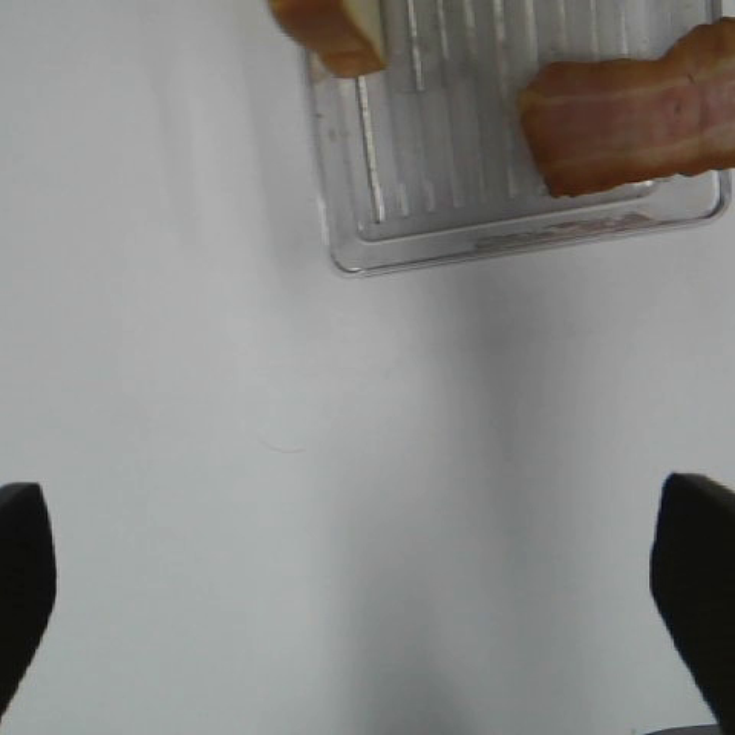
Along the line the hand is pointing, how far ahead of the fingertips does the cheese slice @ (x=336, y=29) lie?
13.1 centimeters
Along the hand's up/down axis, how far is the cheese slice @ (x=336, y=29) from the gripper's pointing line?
Up: 7.7 centimeters
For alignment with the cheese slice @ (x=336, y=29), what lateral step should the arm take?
Left: 0.3 centimeters
